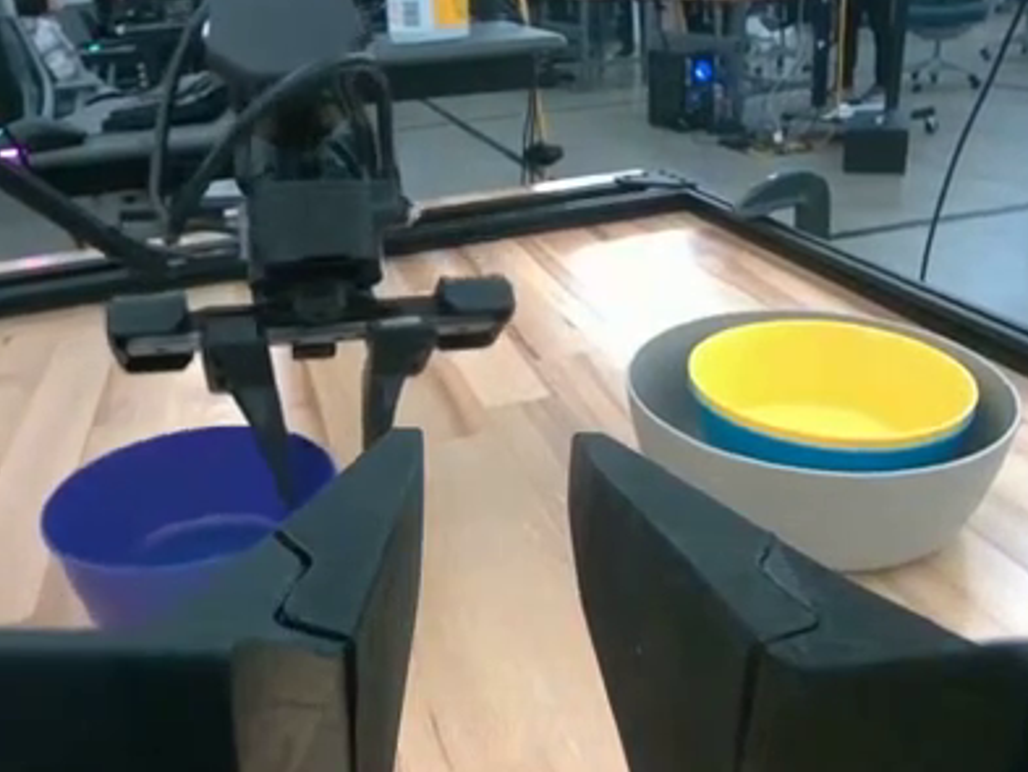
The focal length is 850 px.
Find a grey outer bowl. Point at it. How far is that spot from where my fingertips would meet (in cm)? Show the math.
Where the fingertips would meet: at (513, 460), depth ≈ 10.9 cm
Grey outer bowl: at (861, 519), depth ≈ 32.1 cm
Forward = object depth - fingertip depth = 32.1 - 10.9 = 21.2 cm
Right of the fingertips ≈ 15.3 cm
Down from the fingertips ≈ 5.9 cm
Distance = sqrt(forward^2 + right^2 + down^2) = sqrt(21.2^2 + 15.3^2 + 5.9^2) = 26.8 cm
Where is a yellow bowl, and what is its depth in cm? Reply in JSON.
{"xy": [838, 386], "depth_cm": 41.1}
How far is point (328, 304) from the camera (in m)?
0.375
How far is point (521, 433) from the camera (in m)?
0.478
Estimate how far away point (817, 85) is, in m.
4.454
